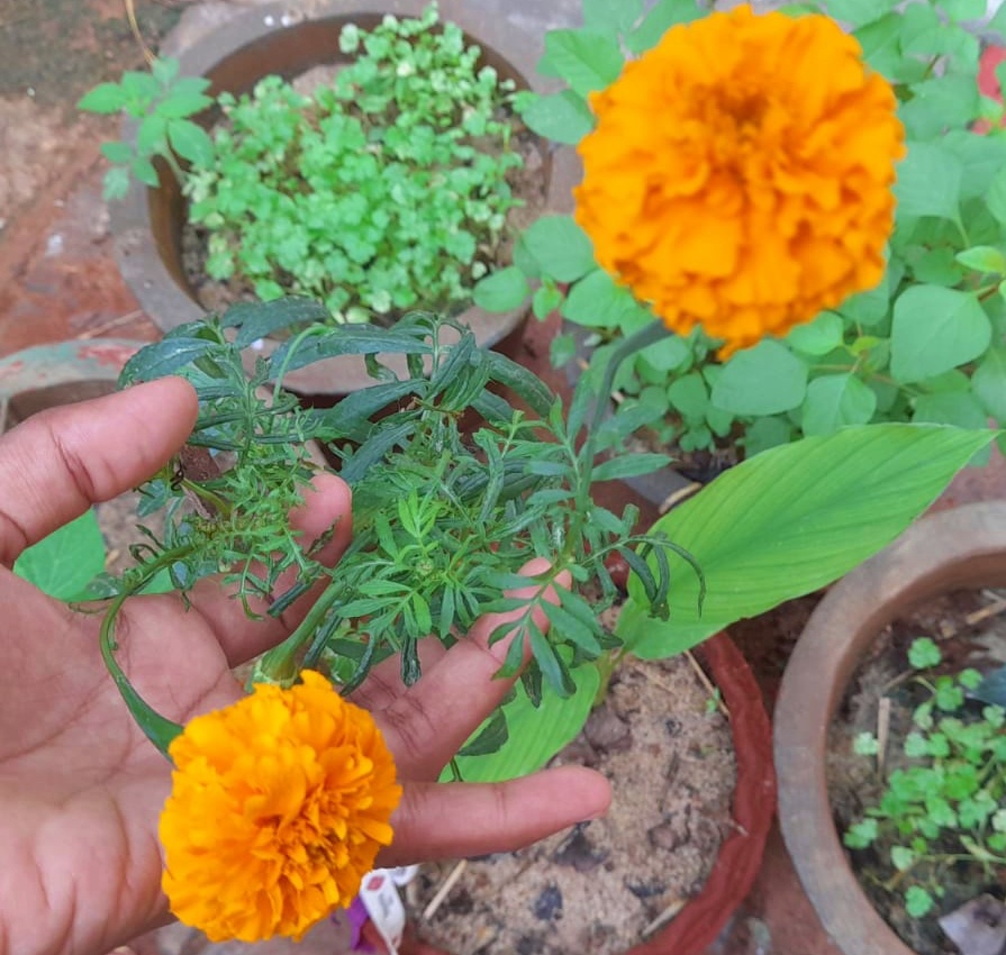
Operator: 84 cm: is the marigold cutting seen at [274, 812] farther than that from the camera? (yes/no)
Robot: No
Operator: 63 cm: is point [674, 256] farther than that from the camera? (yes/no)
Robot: No
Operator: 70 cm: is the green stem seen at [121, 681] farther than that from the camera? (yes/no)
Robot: No
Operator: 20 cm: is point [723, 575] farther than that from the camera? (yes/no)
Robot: Yes
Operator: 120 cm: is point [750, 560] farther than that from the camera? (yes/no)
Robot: No
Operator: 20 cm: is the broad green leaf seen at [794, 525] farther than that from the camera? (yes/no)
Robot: Yes
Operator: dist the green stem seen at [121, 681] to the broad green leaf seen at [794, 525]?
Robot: 24.7 cm
